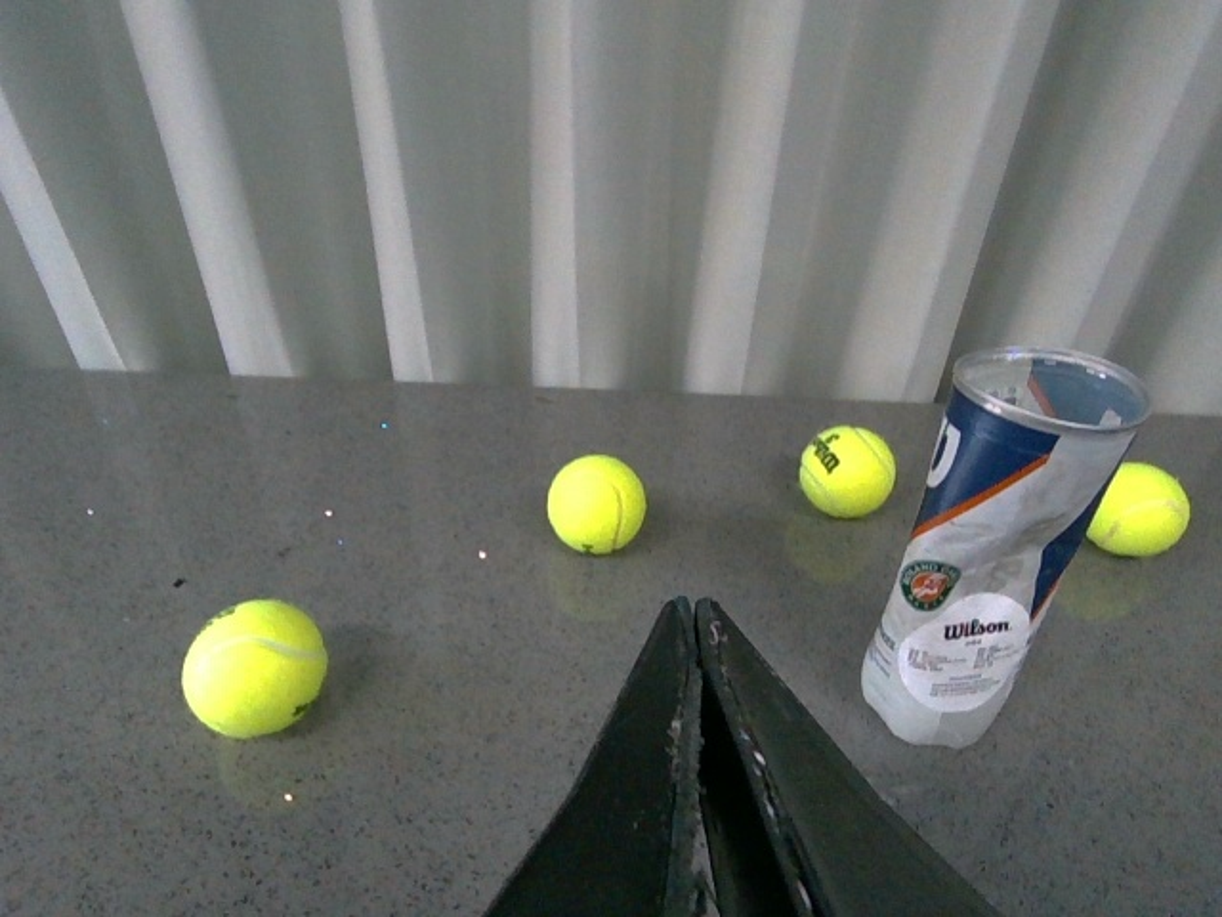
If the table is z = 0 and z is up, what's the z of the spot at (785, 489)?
It's 0.0 in up.

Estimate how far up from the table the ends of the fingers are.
I'd estimate 10.3 in.

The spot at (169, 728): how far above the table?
Its height is 0.0 in.

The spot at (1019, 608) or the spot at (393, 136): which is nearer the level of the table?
The spot at (1019, 608) is lower.

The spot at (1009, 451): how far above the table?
It's 7.4 in up.

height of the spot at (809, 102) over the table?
It's 10.4 in up.

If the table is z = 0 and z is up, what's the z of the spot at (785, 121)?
Its height is 9.8 in.

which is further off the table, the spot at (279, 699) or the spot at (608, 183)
It's the spot at (608, 183).

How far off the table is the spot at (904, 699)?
It's 1.4 in up.

